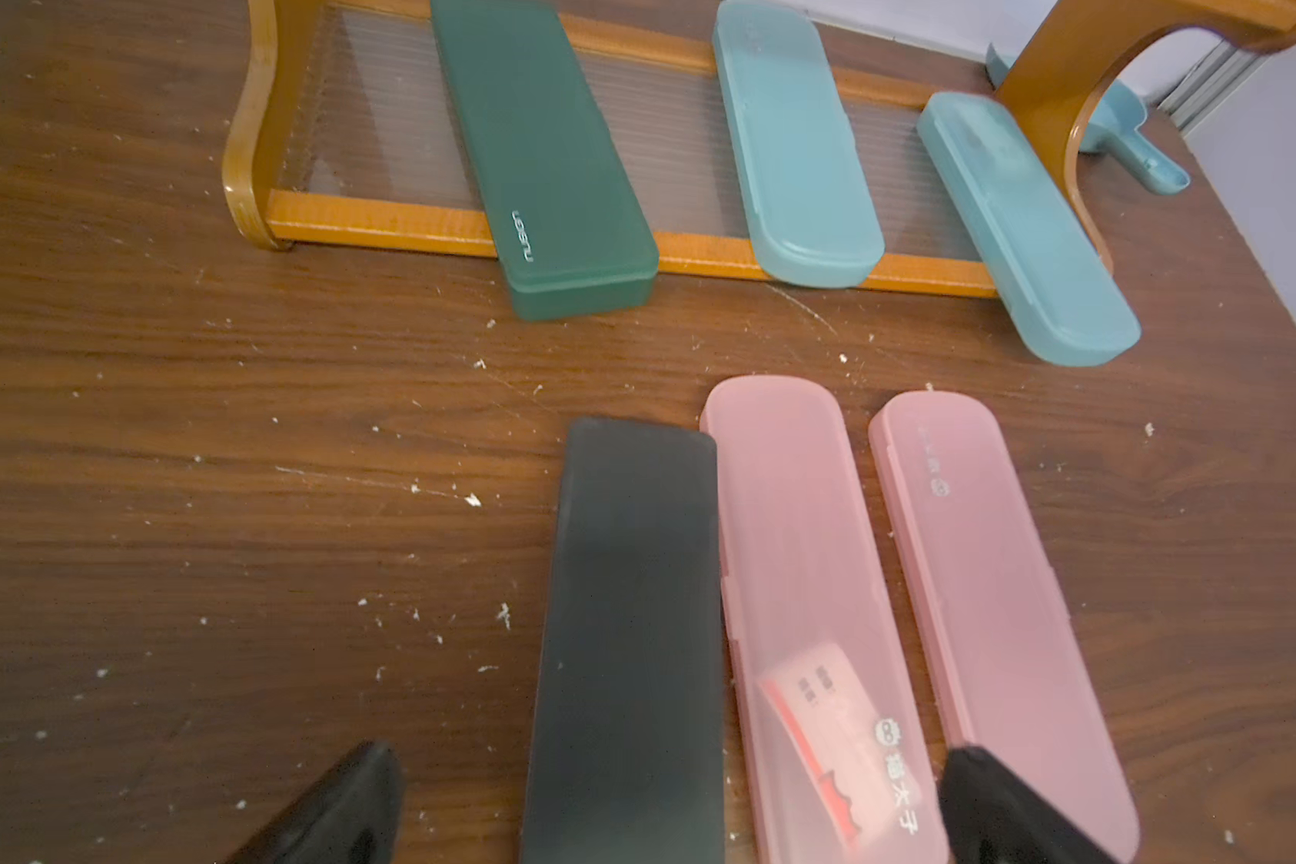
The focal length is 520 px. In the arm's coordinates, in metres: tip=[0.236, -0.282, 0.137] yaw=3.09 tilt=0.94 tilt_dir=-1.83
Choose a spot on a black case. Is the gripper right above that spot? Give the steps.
Black case: pixel (625, 792)
Going straight down, the gripper lands at: (609, 741)
Error right in the image ~ 0.007 m
Error up in the image ~ -0.015 m
Image right, in the arm's axes = (cos(yaw), sin(yaw)) = (cos(3.09), sin(3.09)) = (-0.999, 0.052)
Image up, in the arm's axes = (-sin(yaw), cos(yaw)) = (-0.052, -0.999)
Move = error right * image right + error up * image up = 0.007 * (-0.999, 0.052) + (-0.015) * (-0.052, -0.999) = (-0.006, 0.015) m
Goal = tip + move = (0.236, -0.282) + (-0.006, 0.015) = (0.230, -0.267) m
Distance to move = sqrt((-0.006)**2 + 0.015**2) = 0.016 m
Lined up (within 0.02 m)? 0.016 < 0.02, so yes
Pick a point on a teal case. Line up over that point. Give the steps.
Teal case: pixel (804, 187)
Going straight down, the gripper lands at: (609, 741)
Error right in the image ~ 0.094 m
Error up in the image ~ 0.264 m
Image right, in the arm's axes = (cos(yaw), sin(yaw)) = (cos(3.09), sin(3.09)) = (-0.999, 0.052)
Image up, in the arm's axes = (-sin(yaw), cos(yaw)) = (-0.052, -0.999)
Move = error right * image right + error up * image up = 0.094 * (-0.999, 0.052) + 0.264 * (-0.052, -0.999) = (-0.108, -0.259) m
Goal = tip + move = (0.236, -0.282) + (-0.108, -0.259) = (0.128, -0.541) m
Distance to move = sqrt((-0.108)**2 + (-0.259)**2) = 0.281 m
Lined up already (within 0.02 m)? 0.281 >= 0.02, so no
